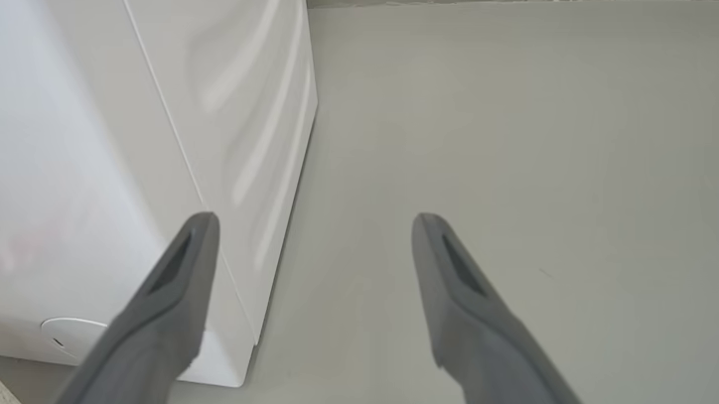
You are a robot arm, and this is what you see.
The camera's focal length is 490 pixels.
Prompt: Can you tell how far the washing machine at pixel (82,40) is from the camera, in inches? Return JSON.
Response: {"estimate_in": 6.9}

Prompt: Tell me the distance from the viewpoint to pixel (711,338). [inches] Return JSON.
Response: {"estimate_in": 17.6}

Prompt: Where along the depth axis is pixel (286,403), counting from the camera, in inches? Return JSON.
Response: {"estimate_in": 16.8}

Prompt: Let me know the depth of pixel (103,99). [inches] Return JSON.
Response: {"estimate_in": 7.6}

